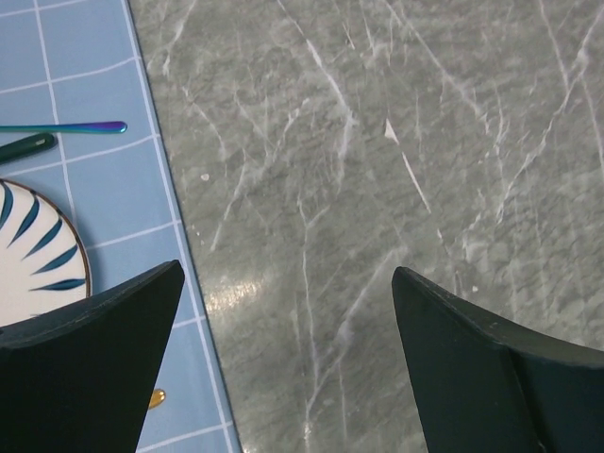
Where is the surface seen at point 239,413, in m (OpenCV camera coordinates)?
(-0.048, 0.144, 0.286)

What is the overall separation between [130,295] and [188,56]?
316 millimetres

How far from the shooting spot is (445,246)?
328 mm

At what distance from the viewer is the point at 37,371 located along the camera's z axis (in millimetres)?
69

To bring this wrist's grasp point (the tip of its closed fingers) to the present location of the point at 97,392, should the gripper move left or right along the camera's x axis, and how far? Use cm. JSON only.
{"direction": "left", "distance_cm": 4.4}

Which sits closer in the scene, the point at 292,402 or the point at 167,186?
the point at 292,402

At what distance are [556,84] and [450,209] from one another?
18.5cm

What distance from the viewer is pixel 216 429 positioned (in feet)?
0.917

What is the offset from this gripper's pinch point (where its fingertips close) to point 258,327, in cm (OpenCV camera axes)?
(-2.9, 6.3, 15.3)

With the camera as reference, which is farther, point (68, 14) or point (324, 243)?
point (68, 14)

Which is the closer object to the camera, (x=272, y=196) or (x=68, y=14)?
(x=272, y=196)

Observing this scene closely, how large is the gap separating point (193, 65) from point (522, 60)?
1.096 ft

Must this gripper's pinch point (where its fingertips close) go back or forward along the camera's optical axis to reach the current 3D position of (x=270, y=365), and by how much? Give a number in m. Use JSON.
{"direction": "forward", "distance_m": 0.147}

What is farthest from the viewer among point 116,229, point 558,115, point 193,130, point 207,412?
point 558,115

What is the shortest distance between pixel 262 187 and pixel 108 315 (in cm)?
24.3

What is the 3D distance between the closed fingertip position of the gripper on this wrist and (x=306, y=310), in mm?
167

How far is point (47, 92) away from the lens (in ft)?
1.097

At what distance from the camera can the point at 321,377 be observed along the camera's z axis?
0.973 feet

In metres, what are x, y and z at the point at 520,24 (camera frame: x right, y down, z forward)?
(0.234, -0.218, 0.389)

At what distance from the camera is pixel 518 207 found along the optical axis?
13.43 inches

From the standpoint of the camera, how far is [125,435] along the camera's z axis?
0.341ft

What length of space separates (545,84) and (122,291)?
436 mm

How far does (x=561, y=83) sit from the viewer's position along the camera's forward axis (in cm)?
37.6

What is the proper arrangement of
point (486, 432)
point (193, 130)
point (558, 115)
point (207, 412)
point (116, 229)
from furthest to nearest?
point (558, 115), point (193, 130), point (116, 229), point (207, 412), point (486, 432)

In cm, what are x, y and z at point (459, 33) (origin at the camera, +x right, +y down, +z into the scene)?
(16.5, -20.4, 38.1)

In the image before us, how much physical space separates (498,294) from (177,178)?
300 mm

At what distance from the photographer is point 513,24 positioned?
0.389 metres
